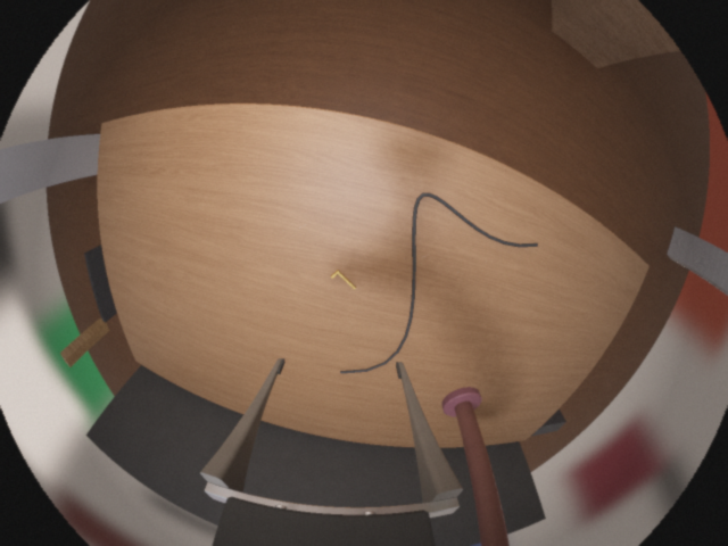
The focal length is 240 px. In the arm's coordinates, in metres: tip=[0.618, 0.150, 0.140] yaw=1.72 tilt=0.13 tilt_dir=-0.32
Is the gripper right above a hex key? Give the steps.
Hex key: at (338, 272)
Going straight down, the gripper lands at: (355, 268)
Offset right in the picture ~ -0.024 m
Offset up in the picture ~ -0.004 m
Picture right, in the arm's axes = (cos(yaw), sin(yaw)) = (cos(1.72), sin(1.72)) = (-0.149, 0.989)
Picture up, in the arm's axes = (-sin(yaw), cos(yaw)) = (-0.989, -0.149)
Move = offset right * picture right + offset up * picture up = -0.024 * (-0.149, 0.989) + (-0.004) * (-0.989, -0.149) = (0.008, -0.023) m
Goal = tip + move = (0.618, 0.150) + (0.008, -0.023) = (0.626, 0.127) m
Length of the move = sqrt(0.008**2 + (-0.023)**2) = 0.024 m
Lined up (within 0.02 m)? 0.024 >= 0.02, so no
